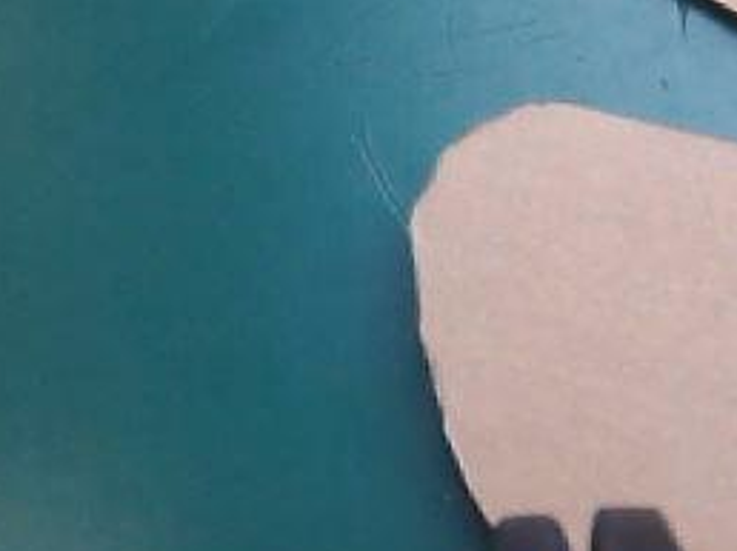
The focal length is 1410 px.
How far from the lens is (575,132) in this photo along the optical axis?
0.694 feet

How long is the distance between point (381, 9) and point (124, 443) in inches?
2.98

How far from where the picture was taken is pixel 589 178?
210mm

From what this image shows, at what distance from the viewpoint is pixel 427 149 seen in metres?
0.21

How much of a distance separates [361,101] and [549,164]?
1.20 inches

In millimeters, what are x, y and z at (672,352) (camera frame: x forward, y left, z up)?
(203, -44, -11)

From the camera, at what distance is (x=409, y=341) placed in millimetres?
209

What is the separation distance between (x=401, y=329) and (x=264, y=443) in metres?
0.03

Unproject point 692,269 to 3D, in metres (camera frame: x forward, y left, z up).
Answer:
(0.205, -0.048, 0.001)

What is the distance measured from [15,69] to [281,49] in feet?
0.13

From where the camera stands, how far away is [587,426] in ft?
0.66

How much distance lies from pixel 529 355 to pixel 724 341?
0.03 meters

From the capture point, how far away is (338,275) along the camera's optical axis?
0.21 m

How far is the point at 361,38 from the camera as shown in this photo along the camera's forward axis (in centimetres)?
22.0

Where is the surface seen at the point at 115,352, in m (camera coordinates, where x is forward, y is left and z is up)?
(0.215, 0.036, -0.011)

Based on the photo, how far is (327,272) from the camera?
213 mm

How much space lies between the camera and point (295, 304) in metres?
0.21
